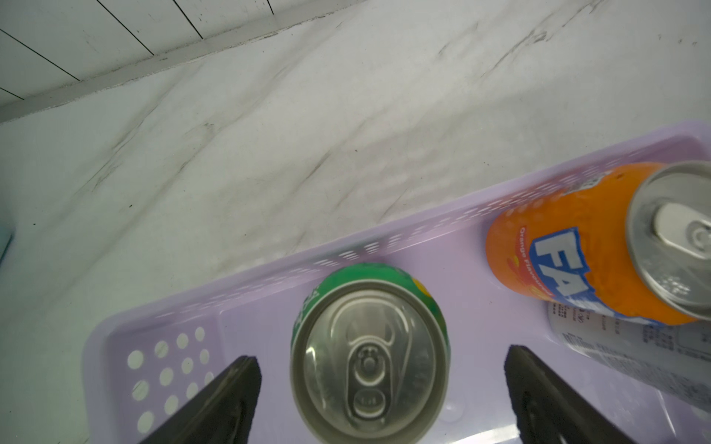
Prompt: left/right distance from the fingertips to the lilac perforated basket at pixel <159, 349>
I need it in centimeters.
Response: Left 11.8 centimeters

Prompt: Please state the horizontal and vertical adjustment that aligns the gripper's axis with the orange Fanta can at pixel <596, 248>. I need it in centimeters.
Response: Right 8.9 centimeters and up 3.6 centimeters

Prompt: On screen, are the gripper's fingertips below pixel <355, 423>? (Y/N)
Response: N

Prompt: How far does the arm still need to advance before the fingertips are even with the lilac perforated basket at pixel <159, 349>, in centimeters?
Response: 3.4 centimeters

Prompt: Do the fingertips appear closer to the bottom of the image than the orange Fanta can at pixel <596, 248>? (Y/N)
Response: Y

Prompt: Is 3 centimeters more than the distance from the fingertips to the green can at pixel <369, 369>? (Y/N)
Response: Y

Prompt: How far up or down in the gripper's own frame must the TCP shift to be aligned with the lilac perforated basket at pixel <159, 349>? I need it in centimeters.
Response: Down 3.6 centimeters

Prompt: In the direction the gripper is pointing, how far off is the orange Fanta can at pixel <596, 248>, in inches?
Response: 0.8 inches

